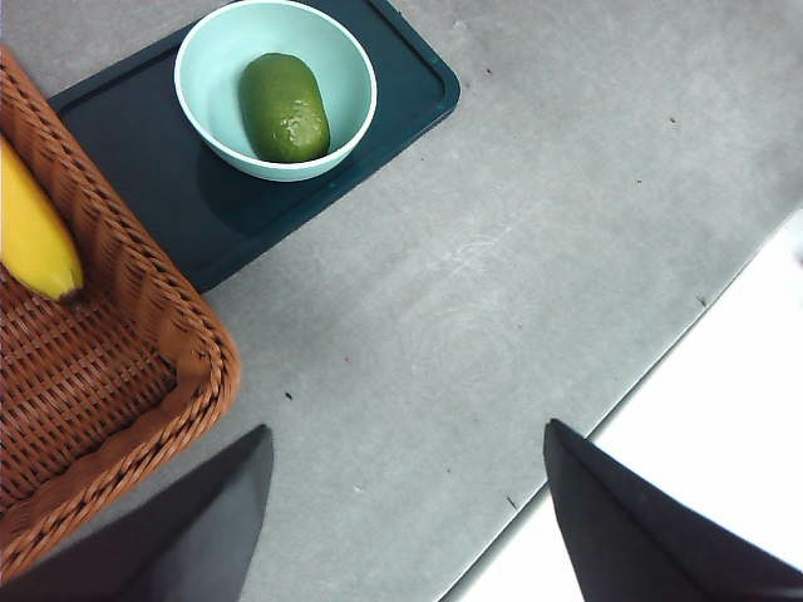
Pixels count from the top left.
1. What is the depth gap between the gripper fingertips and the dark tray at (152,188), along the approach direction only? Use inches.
Roughly 10.8 inches.
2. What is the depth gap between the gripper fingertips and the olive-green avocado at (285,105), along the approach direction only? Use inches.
Roughly 11.0 inches.
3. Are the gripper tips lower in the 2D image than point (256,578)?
No.
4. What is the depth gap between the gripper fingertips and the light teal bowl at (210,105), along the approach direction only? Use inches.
Roughly 11.5 inches.
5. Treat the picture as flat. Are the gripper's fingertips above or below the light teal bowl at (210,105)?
Below.
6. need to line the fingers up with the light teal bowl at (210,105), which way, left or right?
Left.
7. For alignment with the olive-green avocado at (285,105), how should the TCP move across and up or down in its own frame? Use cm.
Left: 8.1 centimetres; up: 6.1 centimetres.
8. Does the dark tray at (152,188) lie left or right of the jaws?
Left.
